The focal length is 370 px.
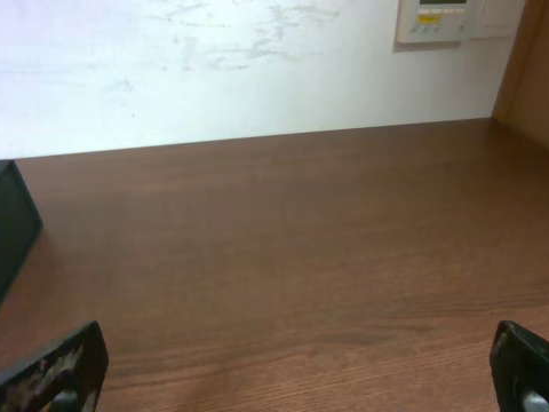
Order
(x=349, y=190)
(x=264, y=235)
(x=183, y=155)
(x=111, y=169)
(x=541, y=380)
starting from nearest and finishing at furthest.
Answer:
(x=541, y=380) < (x=264, y=235) < (x=349, y=190) < (x=111, y=169) < (x=183, y=155)

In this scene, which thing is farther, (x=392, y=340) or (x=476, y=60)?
(x=476, y=60)

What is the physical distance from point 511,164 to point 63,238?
60.5cm

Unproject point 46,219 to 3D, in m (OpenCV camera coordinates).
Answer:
(-0.260, 0.015, 0.443)

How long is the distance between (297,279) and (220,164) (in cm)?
26.0

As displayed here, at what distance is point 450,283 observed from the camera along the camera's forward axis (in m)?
0.336

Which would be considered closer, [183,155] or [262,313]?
[262,313]

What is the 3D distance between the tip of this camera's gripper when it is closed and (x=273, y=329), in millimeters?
219

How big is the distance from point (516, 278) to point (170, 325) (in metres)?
0.318

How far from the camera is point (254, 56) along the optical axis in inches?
22.03

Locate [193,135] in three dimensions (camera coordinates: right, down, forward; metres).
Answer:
(-0.129, -0.114, 0.611)

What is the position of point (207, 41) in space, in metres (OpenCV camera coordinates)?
(-0.094, -0.234, 0.536)

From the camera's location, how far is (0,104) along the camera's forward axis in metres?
0.535

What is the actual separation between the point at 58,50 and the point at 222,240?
0.352 m

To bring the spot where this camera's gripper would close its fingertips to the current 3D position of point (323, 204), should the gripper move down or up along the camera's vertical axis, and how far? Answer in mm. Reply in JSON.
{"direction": "up", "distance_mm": 37}

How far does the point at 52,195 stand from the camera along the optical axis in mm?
489

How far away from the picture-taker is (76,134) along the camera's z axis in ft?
1.887

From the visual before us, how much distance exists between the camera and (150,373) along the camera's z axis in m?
0.275

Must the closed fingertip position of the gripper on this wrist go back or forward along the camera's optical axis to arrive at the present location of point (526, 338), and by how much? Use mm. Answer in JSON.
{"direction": "back", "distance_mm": 21}

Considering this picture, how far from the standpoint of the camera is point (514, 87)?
0.652m

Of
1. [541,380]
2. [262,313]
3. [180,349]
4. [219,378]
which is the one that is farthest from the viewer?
[262,313]

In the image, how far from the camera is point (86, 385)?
0.082 metres

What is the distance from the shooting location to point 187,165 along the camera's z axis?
549 millimetres

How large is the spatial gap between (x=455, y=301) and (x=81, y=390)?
314mm

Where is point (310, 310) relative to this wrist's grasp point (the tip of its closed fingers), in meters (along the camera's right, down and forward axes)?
(0.024, 0.055, 0.223)

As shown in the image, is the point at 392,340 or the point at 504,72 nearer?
the point at 392,340

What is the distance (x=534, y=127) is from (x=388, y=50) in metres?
0.296
